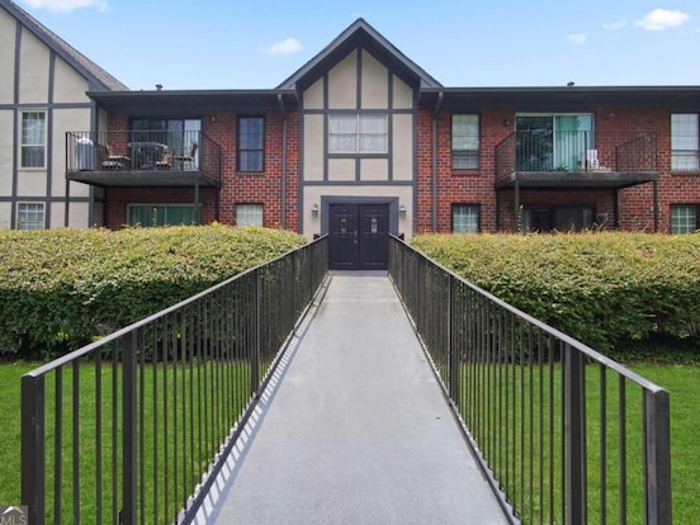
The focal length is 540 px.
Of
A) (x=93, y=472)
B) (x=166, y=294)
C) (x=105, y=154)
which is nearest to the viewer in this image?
(x=93, y=472)

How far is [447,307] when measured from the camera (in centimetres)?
492

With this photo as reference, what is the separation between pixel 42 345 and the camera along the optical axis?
8007 millimetres

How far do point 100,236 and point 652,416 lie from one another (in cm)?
859

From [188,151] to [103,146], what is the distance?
2.35 metres

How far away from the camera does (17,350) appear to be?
7.77m

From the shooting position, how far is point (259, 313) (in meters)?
5.01

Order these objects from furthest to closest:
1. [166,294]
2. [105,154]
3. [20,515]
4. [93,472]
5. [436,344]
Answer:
[105,154]
[166,294]
[436,344]
[93,472]
[20,515]

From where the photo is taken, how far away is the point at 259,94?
15.4 meters

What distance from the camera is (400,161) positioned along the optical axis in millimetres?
16161

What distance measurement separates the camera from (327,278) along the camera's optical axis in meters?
14.3

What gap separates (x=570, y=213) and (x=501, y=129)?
3.24 meters

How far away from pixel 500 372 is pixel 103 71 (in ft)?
68.4

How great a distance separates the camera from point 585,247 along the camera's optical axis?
8.16m

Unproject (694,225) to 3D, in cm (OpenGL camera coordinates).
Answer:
(1014, 110, -1586)

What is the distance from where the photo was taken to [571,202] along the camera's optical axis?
16045mm

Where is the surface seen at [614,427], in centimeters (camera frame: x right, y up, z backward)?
(232, -145, -473)

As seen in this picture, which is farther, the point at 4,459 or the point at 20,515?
the point at 4,459

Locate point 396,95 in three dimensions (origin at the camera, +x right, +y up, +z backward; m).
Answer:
(1.39, 5.00, -16.18)

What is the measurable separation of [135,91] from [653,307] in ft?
45.9

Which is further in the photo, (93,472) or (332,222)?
(332,222)

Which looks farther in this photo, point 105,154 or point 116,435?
point 105,154

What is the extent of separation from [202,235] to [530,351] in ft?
22.0
